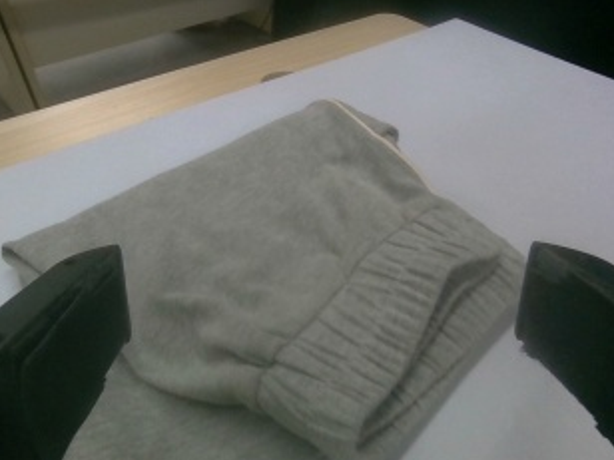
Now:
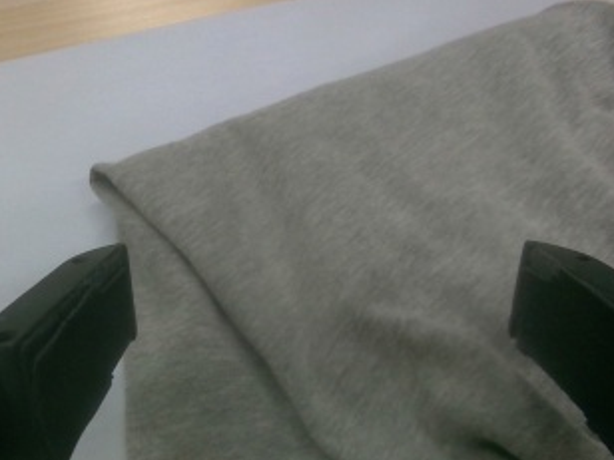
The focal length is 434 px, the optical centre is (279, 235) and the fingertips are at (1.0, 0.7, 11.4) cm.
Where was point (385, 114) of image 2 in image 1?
[194, 186]
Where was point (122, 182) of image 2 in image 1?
[20, 250]
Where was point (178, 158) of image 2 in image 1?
[58, 232]
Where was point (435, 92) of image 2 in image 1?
[228, 168]
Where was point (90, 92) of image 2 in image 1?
[4, 200]
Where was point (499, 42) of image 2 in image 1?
[270, 132]
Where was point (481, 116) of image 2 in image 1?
[256, 179]
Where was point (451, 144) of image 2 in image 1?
[234, 198]
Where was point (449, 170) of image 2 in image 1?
[230, 214]
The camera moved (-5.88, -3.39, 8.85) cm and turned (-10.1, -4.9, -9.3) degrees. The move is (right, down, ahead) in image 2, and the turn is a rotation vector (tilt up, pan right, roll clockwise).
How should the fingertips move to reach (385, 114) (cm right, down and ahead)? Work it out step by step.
In image 1: (194, 186)
Lens distortion: small
Without the rotation = (194, 186) rotated by (10.1, 4.9, 9.3) degrees = (245, 97)
Shift in x = 245 − 385 = -140 px
Pixels from centre = 245 − 279 = -34 px
Depth = (focal length × move right − pixels from centre × move ahead) / shift = (434 × (-5.88) − (-34) × 8.85) / (-140) = (-2551.92 − (-300.9)) / (-140) = -2251.02 / (-140) = 16.1 cm
Right of the camera = (x − centre x) × depth / focal length = (385 − 279) × 16.1 / 434 = 3.9 cm
Down from the camera = (y − centre y) × depth / focal length = (114 − 235) × 16.1 / 434 = -4.5 cm
From the fingertips = (right, down, depth) − fingertips = (3.9, -4.5, 16.1) − (1.0, 0.7, 11.4) = (2.9, -5.2, 4.7) cm
If I closed now, would that point be between the fingertips? no
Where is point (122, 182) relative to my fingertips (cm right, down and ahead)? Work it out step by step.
In image 1: (20, 250)
Lens distortion: small
Without the rotation = (20, 250) rotated by (10.1, 4.9, 9.3) degrees = (71, 136)
Shift in x = 71 − 122 = -51 px
Pixels from centre = 71 − 279 = -208 px
Depth = (focal length × move right − pixels from centre × move ahead) / shift = (434 × (-5.88) − (-208) × 8.85) / (-51) = (-2551.92 − (-1840.8)) / (-51) = -711.12 / (-51) = 13.9 cm
Right of the camera = (x − centre x) × depth / focal length = (122 − 279) × 13.9 / 434 = -5.0 cm
Down from the camera = (y − centre y) × depth / focal length = (182 − 235) × 13.9 / 434 = -1.7 cm
From the fingertips = (right, down, depth) − fingertips = (-5.0, -1.7, 13.9) − (1.0, 0.7, 11.4) = (-6.0, -2.4, 2.5) cm
If I closed now, would that point be between the fingertips? no
